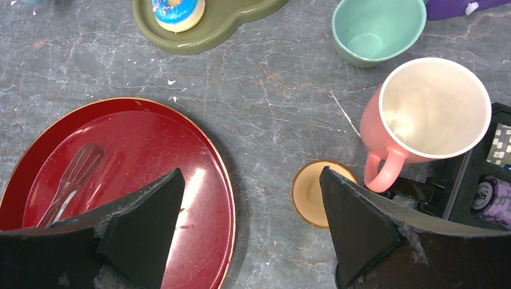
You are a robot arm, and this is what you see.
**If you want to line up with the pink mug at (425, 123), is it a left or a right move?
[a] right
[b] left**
a

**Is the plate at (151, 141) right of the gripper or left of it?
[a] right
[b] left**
b

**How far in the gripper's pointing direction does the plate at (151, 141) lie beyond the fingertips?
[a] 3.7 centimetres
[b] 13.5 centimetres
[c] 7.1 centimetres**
b

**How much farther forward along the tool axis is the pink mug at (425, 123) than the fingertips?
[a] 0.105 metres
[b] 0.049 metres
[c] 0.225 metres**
a

